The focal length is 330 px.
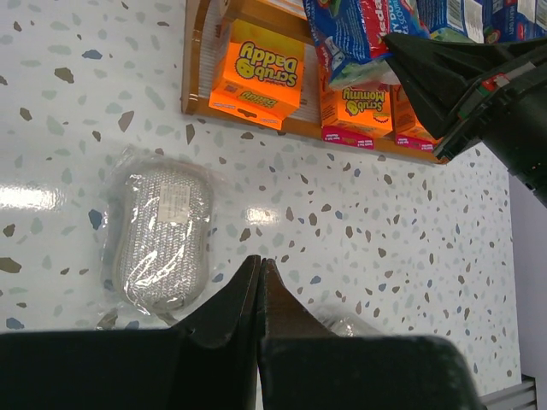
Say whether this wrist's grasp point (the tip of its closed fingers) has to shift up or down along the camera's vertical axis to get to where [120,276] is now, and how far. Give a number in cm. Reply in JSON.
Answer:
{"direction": "down", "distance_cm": 4.1}

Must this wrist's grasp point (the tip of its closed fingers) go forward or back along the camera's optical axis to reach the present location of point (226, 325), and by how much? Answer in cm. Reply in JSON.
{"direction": "back", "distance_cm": 7.2}

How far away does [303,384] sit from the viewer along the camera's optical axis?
0.030 m

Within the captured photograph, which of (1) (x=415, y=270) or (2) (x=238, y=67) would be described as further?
(1) (x=415, y=270)

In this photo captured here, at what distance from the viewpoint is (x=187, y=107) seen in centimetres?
38.5

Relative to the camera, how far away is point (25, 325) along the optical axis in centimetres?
31.7

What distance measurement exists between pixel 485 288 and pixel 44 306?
0.764 metres

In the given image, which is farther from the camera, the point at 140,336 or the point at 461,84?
the point at 461,84

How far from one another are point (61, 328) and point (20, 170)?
0.163m

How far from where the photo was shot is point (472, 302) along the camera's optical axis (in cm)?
66.4

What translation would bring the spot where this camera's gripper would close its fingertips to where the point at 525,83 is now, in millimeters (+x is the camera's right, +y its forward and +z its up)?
(164, 60, 103)

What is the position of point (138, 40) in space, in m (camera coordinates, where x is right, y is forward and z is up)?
(-0.168, 0.394, 0.200)

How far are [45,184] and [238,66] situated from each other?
24.1cm

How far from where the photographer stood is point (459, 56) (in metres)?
0.251

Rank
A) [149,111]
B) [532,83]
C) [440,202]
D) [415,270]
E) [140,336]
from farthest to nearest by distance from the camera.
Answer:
[440,202], [415,270], [149,111], [532,83], [140,336]

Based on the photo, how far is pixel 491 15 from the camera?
43.4cm

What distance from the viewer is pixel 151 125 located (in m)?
0.393

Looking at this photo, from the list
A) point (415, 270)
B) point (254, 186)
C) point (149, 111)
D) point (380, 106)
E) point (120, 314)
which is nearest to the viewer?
point (120, 314)

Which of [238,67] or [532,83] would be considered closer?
[532,83]

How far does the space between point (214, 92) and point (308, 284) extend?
286 mm

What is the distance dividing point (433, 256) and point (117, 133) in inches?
22.05

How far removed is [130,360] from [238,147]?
42.7cm

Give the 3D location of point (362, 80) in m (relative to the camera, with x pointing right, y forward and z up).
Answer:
(0.076, 0.302, 0.116)

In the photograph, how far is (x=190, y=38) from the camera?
15.33 inches

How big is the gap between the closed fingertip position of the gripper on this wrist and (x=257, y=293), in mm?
49

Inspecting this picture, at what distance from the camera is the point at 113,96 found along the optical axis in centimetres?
37.5

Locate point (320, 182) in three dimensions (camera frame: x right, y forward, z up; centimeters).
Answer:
(6.4, 50.7, 3.9)
